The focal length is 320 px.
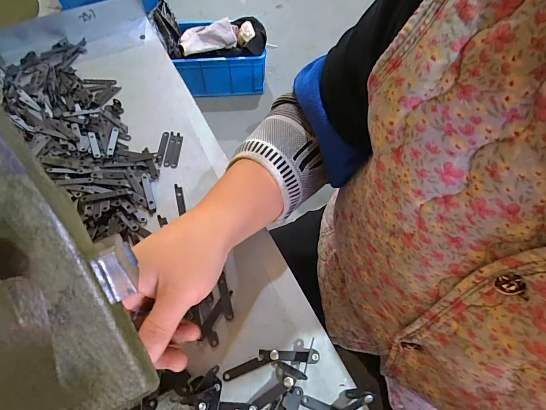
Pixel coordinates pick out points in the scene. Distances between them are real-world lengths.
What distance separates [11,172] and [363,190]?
0.824ft

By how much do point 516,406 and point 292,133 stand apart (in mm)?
273

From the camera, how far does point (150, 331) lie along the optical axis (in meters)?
0.209

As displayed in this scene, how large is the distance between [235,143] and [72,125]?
102.5 centimetres

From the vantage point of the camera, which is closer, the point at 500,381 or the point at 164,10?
the point at 500,381

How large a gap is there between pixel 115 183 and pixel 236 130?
115.3 centimetres

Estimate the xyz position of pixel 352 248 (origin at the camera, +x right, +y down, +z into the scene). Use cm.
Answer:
(7.8, 4.3, 31.1)

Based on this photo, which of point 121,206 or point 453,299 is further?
point 121,206

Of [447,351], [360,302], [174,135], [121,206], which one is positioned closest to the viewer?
[447,351]

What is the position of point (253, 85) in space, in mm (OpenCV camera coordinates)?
(-95, -582, 1545)

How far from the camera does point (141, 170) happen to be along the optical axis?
38.8cm

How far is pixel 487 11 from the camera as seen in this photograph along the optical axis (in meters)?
0.172

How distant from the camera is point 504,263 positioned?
0.647ft

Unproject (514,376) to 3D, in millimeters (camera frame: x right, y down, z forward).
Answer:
(157, 111, 205)

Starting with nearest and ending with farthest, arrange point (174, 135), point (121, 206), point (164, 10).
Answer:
point (121, 206), point (174, 135), point (164, 10)

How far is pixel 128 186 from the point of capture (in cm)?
36.8

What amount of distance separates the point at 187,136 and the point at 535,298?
0.383 m

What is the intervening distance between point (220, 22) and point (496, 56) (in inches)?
59.77

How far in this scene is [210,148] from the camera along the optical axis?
408mm

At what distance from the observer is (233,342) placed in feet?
0.973

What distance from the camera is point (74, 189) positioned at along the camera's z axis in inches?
14.09

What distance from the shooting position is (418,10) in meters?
0.193

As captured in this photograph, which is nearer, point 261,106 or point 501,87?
point 501,87
